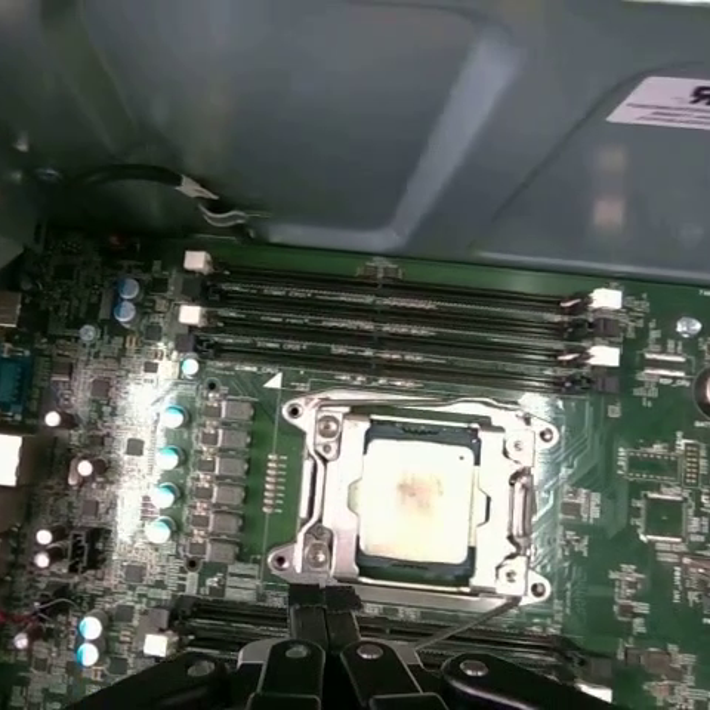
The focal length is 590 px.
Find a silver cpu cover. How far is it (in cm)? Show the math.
Location: (417, 488)
Edge pixels: (302, 492), (532, 508)
Span in the image = sqrt((532 - 302)**2 + (508 - 492)**2) = 231 px
Physical span ~ 8.3 cm
Distance = focal length * physical span / span in the image = 590 * 8.3 / 231 = 21.2 cm
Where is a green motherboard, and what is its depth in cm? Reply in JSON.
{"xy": [175, 366], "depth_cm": 22.4}
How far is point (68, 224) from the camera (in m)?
0.225
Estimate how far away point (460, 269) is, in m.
0.225
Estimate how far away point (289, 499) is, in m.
0.218
